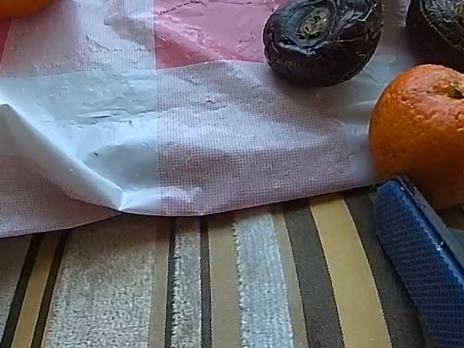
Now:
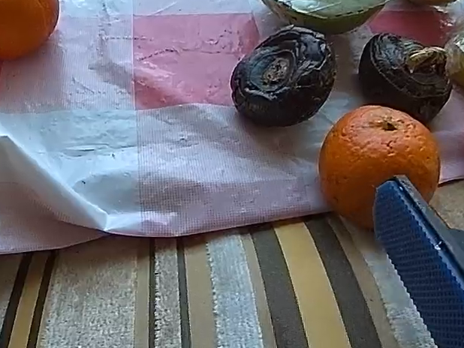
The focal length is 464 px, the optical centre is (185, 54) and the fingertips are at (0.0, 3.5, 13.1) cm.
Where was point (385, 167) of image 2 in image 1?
[451, 143]
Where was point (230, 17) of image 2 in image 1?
out of view
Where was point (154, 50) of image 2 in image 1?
[177, 2]
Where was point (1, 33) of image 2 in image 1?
out of view
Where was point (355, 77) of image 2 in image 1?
[402, 30]
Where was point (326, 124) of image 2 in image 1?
[373, 85]
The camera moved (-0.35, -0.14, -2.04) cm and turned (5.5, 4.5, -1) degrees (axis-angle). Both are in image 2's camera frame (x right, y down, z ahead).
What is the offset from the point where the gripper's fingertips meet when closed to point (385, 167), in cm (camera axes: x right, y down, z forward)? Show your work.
Match in image 1: (451, 143)
Lens distortion: noticeable, but triangulation still works here
With the camera's turn undone = (451, 143) rotated by (-5.5, -4.5, 1) degrees = (408, 190)
Parallax in x = 408 - 385 = 23 px
Pixels from centre = 408 - 185 = 223 px
Depth = (focal length * move right - pixels from centre * move ahead) / parallax = (464 * (-0.35) - 223 * (-2.04)) / 23 = (-162.4 - (-454.92)) / 23 = 292.52 / 23 = 12.7 cm
Right of the camera: about 6.0 cm
Down from the camera: about 3.4 cm
Offset = (right, down, depth) - fingertips = (6.0, 3.4, 12.7) - (0.0, 3.5, 13.1) = (6.0, -0.1, -0.4) cm
Is that point where the fingertips would close? no
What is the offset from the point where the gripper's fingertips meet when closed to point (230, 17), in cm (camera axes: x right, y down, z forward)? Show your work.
Match in image 1: out of view, so can't triangulate
Estimated depth: about 21.5 cm
Right of the camera = (x - centre x) * depth / focal length = (230 - 185) * 21.5 / 464 = 2.1 cm
Down from the camera = (y - centre y) * depth / focal length = (17 - 54) * 21.5 / 464 = -1.7 cm
Offset = (right, down, depth) - fingertips = (2.1, -1.7, 21.5) - (0.0, 3.5, 13.1) = (2.1, -5.2, 8.4) cm
Is that point where the fingertips would close? no
